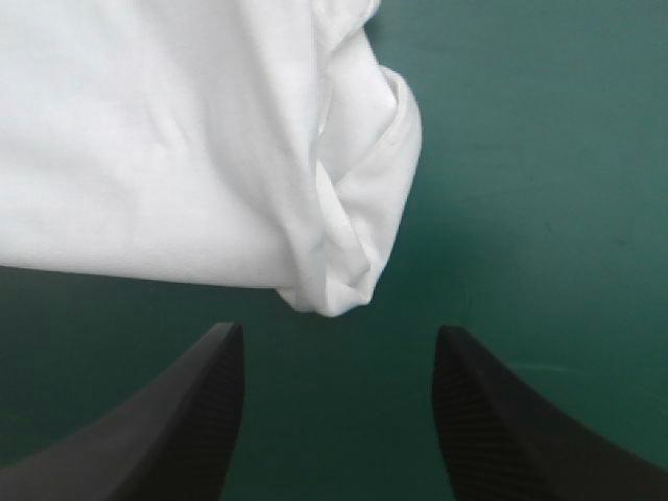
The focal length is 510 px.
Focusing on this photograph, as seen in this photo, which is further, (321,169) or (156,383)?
(321,169)

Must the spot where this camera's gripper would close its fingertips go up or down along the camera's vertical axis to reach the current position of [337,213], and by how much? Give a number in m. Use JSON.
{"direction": "up", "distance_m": 0.037}

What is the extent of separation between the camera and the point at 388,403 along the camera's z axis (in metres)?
0.195

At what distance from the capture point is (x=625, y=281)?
0.181 metres

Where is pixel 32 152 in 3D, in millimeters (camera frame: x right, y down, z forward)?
(-109, -27, 189)

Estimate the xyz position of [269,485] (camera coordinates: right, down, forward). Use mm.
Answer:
(-25, 102, 205)

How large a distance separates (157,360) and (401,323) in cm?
9.5

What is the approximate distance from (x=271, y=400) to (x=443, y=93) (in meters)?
0.130

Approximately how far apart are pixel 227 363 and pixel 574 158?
0.136 meters

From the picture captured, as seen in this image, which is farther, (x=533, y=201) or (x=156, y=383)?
(x=533, y=201)

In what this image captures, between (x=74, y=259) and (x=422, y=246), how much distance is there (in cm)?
12.7

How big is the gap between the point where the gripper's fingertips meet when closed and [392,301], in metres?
0.071

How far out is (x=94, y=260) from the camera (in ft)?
0.619

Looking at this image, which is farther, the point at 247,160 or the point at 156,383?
the point at 247,160

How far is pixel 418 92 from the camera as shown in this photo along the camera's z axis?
17.8 cm

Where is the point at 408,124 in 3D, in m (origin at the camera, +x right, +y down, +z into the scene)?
(0.025, -0.034, 0.170)

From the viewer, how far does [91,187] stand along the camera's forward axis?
0.619 ft

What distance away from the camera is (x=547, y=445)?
0.240 feet

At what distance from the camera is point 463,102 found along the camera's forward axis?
0.177 meters

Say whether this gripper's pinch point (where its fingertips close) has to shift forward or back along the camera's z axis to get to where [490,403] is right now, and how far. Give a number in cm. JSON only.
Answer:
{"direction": "back", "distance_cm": 3.7}

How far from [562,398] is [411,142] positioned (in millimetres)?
108

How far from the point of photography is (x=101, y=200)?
0.188 metres

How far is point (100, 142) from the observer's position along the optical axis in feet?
0.613

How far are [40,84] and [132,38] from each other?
38mm

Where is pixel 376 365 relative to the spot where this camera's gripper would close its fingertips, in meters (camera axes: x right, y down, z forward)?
(0.015, 0.020, 0.071)
